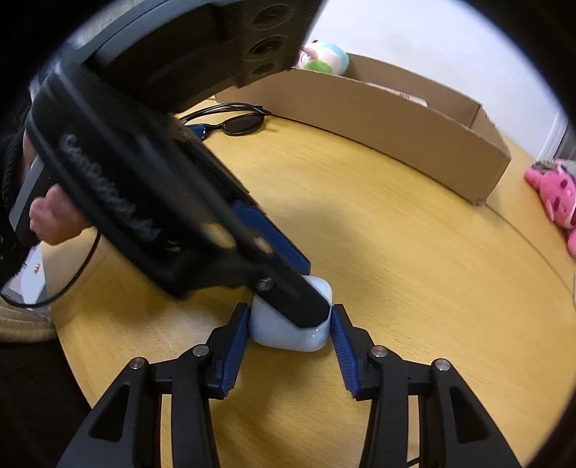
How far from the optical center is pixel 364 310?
0.128m

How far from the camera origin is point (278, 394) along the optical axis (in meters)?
0.100

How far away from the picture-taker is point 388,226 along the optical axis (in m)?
0.166

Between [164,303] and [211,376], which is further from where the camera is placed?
[164,303]

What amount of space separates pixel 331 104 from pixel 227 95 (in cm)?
18.1

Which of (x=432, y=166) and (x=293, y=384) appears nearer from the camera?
(x=293, y=384)

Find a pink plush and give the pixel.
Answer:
(554,194)

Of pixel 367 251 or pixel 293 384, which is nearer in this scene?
pixel 293 384

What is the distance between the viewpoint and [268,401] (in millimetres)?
98

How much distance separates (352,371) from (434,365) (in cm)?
3.2

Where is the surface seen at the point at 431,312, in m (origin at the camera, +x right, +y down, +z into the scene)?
(0.097, 0.043, 0.125)

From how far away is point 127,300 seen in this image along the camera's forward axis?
12.6 cm

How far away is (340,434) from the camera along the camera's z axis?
86mm

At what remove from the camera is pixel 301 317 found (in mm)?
92

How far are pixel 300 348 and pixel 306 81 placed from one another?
0.852 feet

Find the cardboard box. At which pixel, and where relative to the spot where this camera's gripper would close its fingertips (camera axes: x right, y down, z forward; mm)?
(414,119), offset (123, -166, 36)

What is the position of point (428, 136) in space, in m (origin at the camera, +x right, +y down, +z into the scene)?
(0.141, -0.115, 0.170)

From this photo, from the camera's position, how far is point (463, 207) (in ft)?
0.607
